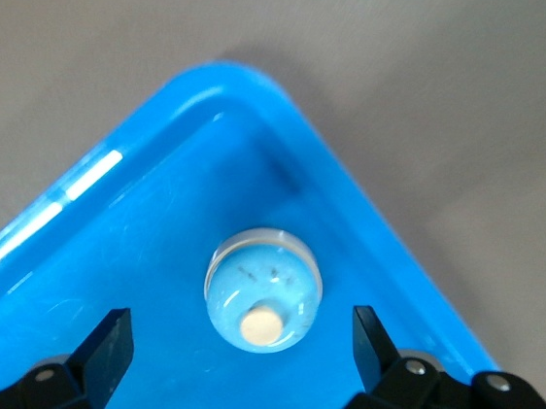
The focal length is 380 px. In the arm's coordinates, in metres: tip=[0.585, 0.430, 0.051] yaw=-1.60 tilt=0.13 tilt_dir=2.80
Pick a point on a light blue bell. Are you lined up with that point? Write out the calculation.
Light blue bell: at (265, 288)
Where the gripper would land: (245, 290)
Offset right in the image ≈ 0.010 m
Offset up in the image ≈ 0.001 m
Image right, in the arm's axes = (cos(yaw), sin(yaw)) = (cos(-1.60), sin(-1.60)) = (-0.029, -1.000)
Image up, in the arm's axes = (-sin(yaw), cos(yaw)) = (1.000, -0.029)
Move = offset right × image right + offset up × image up = 0.010 × (-0.029, -1.000) + 0.001 × (1.000, -0.029) = (0.001, -0.010) m
Target = tip + move = (0.585, 0.430) + (0.001, -0.010) = (0.586, 0.420) m
Distance to move = √(0.001² + (-0.010)²) = 0.010 m
Lined up (within 0.02 m)? 0.010 < 0.02, so yes
